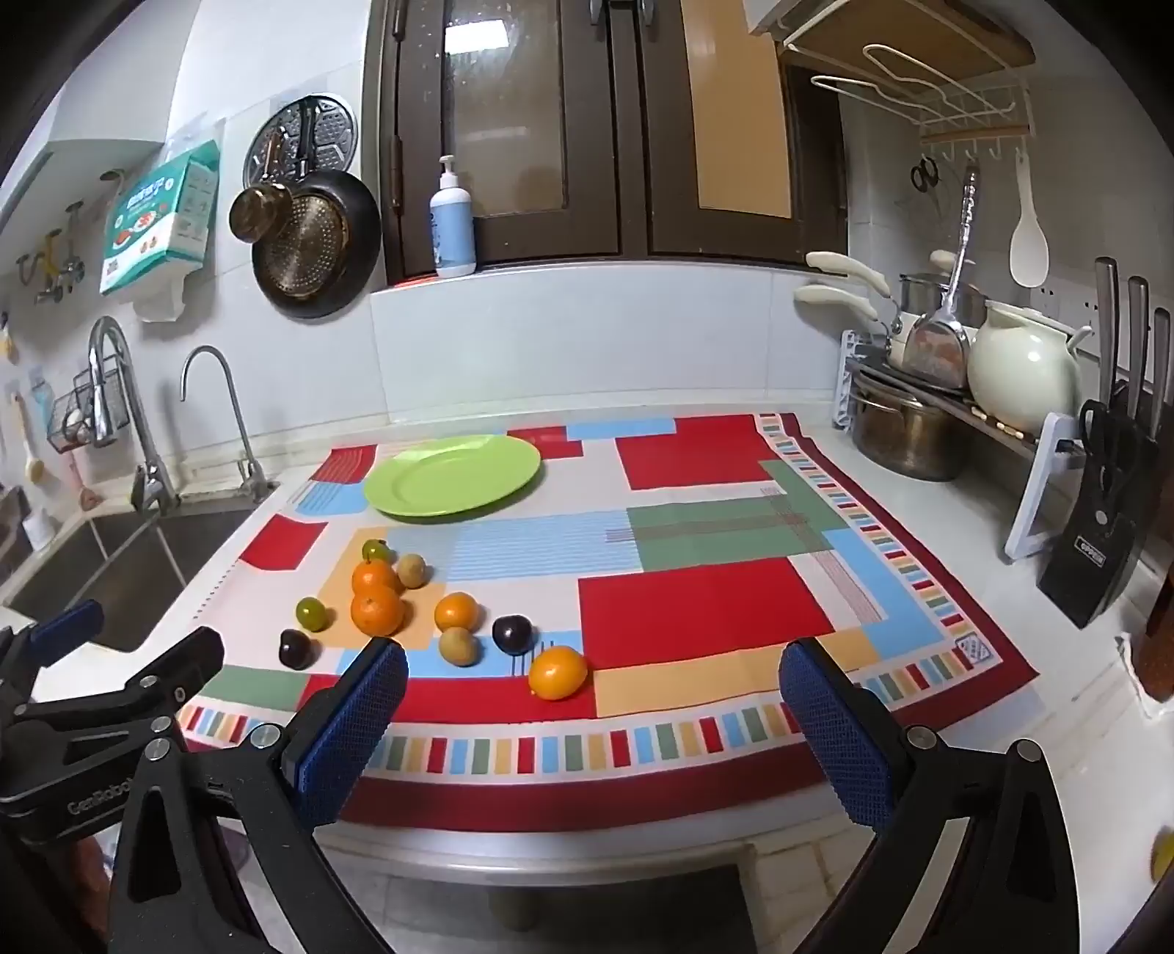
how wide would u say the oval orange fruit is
38 mm.

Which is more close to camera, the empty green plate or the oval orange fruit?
The oval orange fruit.

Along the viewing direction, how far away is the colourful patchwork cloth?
328 mm.

